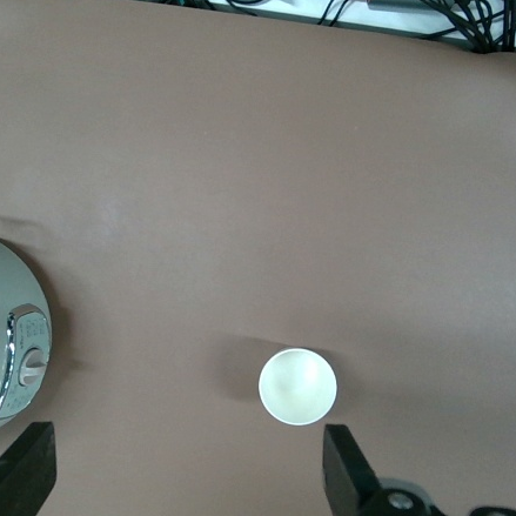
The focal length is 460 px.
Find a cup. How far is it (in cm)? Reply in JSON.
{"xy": [299, 380], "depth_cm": 47.6}
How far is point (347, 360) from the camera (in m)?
0.53
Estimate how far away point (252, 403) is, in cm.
54.3
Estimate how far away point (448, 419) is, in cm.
52.4
